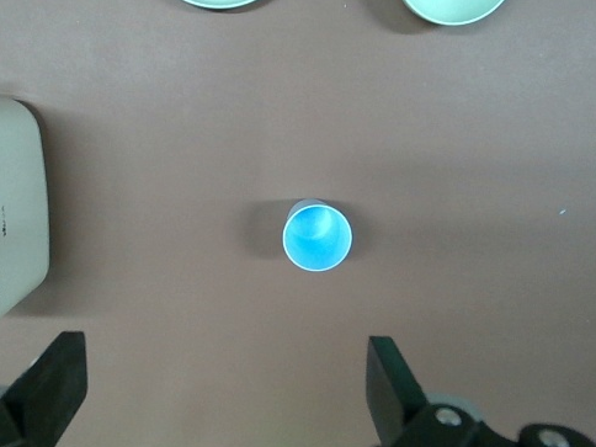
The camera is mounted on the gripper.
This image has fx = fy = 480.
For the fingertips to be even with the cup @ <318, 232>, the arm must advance 17.1 inches.
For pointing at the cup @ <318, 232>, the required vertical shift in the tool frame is down.
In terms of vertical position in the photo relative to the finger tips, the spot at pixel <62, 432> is further down.
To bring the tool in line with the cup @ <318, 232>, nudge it right.
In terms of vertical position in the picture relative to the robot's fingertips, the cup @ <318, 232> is further up.
